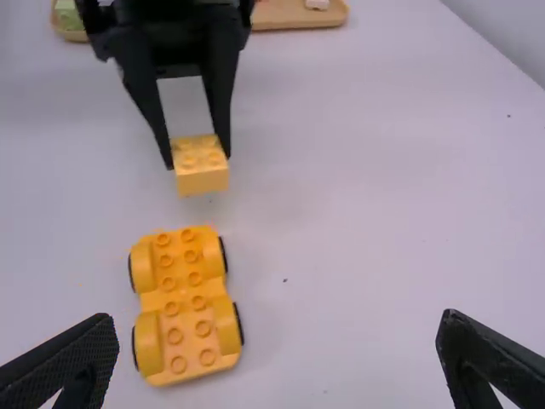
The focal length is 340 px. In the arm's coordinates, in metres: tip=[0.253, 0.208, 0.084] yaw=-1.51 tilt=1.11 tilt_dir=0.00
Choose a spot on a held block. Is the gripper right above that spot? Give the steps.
Held block: at (201, 175)
Where the gripper would land: (254, 397)
Error right in the image: about -0.038 m
Error up in the image: about 0.105 m
Image right, in the arm's axes = (cos(yaw), sin(yaw)) = (cos(-1.51), sin(-1.51)) = (0.061, -0.998)
Image up, in the arm's axes = (-sin(yaw), cos(yaw)) = (0.998, 0.061)
Move = error right * image right + error up * image up = -0.038 * (0.061, -0.998) + 0.105 * (0.998, 0.061) = (0.102, 0.044) m
Target = tip + move = (0.253, 0.208) + (0.102, 0.044) = (0.355, 0.252) m
Length of the move = sqrt(0.102^2 + 0.044^2) = 0.111 m
Lined up (within 0.02 m)? 0.111 >= 0.02, so no
